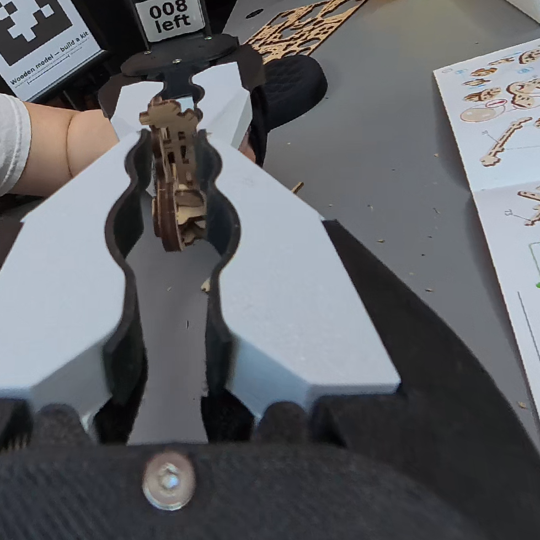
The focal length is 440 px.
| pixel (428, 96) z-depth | 33.3 centimeters |
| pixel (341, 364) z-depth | 7.5 centimeters |
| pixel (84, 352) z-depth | 6.8 centimeters |
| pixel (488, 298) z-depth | 21.4 centimeters |
